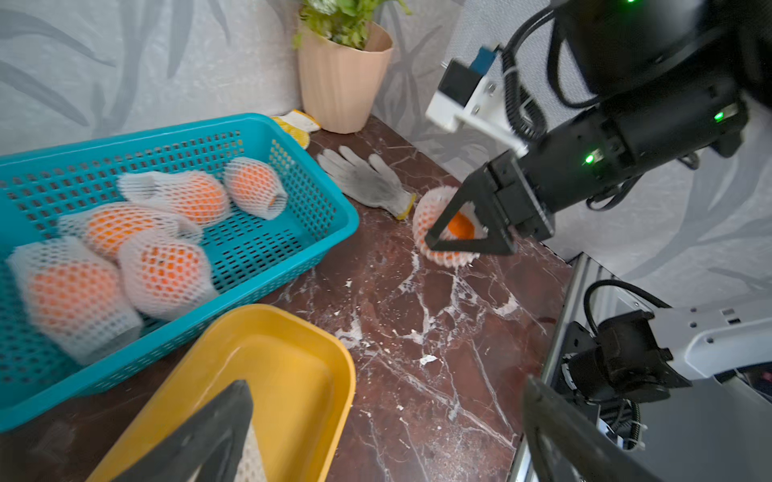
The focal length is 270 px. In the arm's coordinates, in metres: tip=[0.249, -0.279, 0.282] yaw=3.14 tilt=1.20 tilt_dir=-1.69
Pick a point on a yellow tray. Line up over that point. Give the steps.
Yellow tray: pixel (261, 347)
Where the gripper would land: (320, 453)
Offset right in the image: about -0.083 m
Offset up in the image: about 0.102 m
Image right, in the arm's axes = (cos(yaw), sin(yaw)) = (cos(3.14), sin(3.14)) = (-1.000, 0.002)
Image up, in the arm's axes = (-sin(yaw), cos(yaw)) = (-0.002, -1.000)
Move = offset right * image right + offset up * image up = -0.083 * (-1.000, 0.002) + 0.102 * (-0.002, -1.000) = (0.083, -0.102) m
Goal = tip + move = (0.249, -0.279) + (0.083, -0.102) = (0.332, -0.381) m
Distance to move = sqrt(0.083^2 + (-0.102)^2) = 0.132 m
Already lined up (within 0.02 m)? 0.132 >= 0.02, so no
